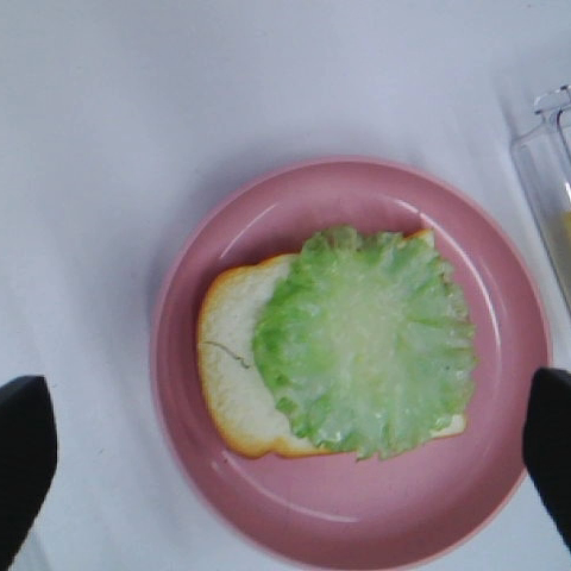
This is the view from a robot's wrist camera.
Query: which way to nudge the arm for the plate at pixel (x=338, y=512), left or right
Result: right
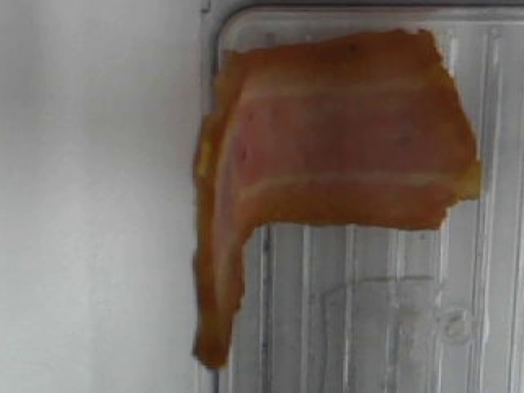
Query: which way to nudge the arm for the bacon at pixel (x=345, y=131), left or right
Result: right
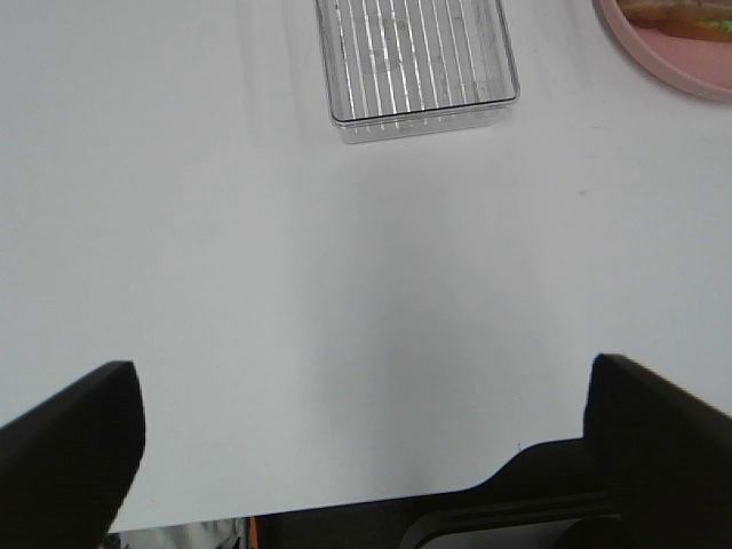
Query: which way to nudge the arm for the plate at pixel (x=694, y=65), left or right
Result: right
